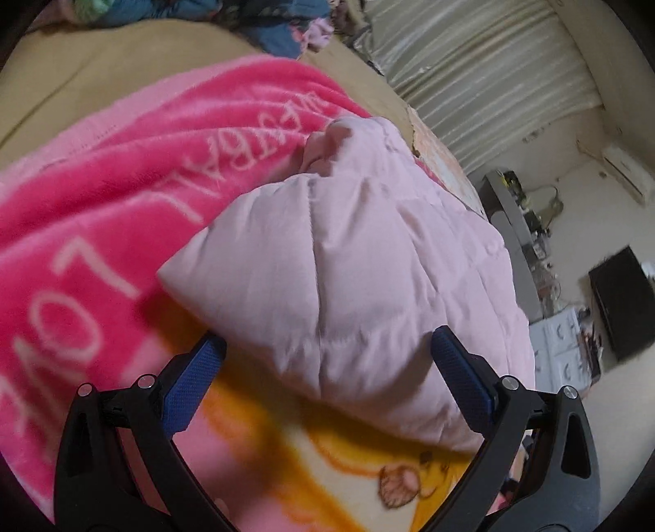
Which one's nearer, the pale pink quilted puffer jacket at pixel (348,262) or the spot at pixel (479,177)?
=> The pale pink quilted puffer jacket at pixel (348,262)
The spot at pixel (130,339) vs the spot at pixel (213,387), which is nearer the lens?
=> The spot at pixel (130,339)
How far off is the spot at pixel (322,230) from whoever took this picture?
=> About 11.0 cm
How long would a straight line from the spot at pixel (213,387) to the pale pink quilted puffer jacket at pixel (348,262) be?
=> About 10.2 cm
how far the spot at pixel (130,339) from the spot at pixel (479,177)
=> About 315.0 cm
Measure how far the spot at pixel (393,412) and the spot at pixel (470,411) are from each other.
=> About 5.1 cm
How much distance lies between the spot at pixel (348,426) and the spot at pixel (322,230), point to point?
=> About 14.7 cm
